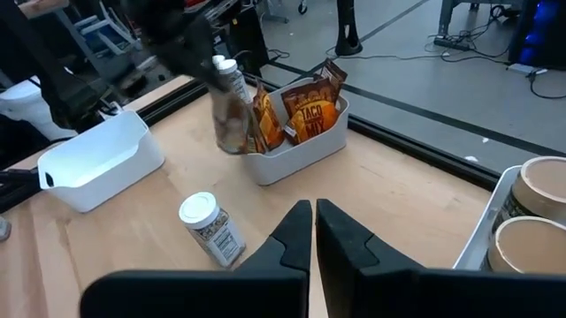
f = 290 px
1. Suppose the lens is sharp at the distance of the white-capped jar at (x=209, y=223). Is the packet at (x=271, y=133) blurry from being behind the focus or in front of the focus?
Behind the focus
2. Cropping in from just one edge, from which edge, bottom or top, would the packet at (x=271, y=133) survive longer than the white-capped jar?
Bottom
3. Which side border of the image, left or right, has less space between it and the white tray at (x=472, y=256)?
Right
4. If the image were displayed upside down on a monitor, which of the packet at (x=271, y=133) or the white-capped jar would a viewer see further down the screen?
The packet
